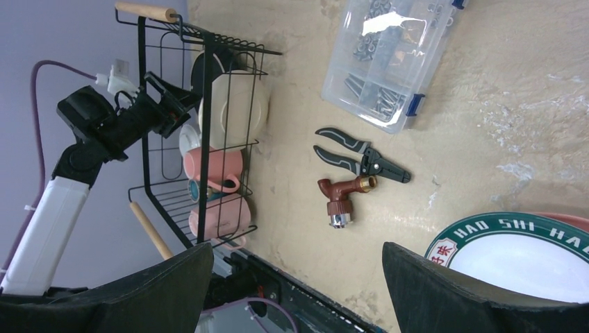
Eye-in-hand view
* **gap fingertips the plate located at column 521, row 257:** 275 mm
